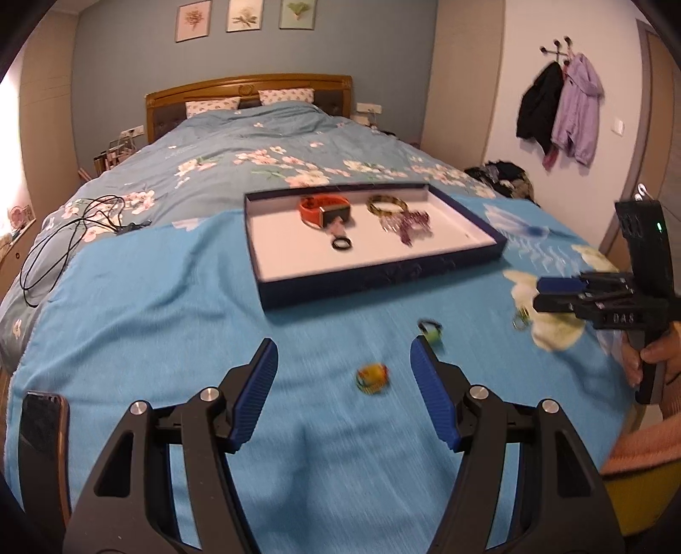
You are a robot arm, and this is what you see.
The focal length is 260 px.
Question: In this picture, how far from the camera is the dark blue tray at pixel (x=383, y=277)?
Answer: 233 mm.

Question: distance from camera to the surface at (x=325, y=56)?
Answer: 1679 mm.

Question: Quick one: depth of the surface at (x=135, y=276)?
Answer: 217 mm.

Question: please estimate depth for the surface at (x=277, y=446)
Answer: 123 mm.

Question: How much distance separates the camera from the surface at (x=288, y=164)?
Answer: 680 mm.

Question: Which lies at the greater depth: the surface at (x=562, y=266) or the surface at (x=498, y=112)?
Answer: The surface at (x=498, y=112).

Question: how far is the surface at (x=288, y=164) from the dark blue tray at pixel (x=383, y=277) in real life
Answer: 576 mm.

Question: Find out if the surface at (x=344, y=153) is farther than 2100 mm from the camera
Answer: No.

